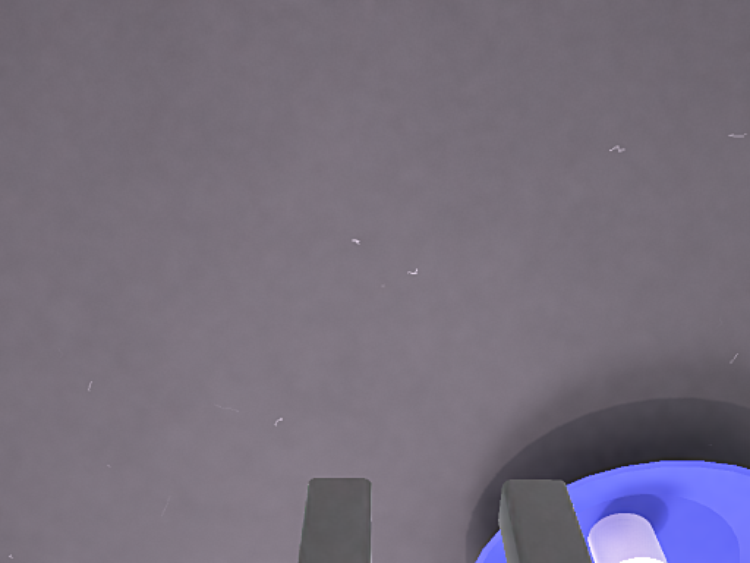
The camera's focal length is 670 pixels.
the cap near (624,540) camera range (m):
0.285
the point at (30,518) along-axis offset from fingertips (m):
0.146
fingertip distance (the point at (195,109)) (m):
0.165
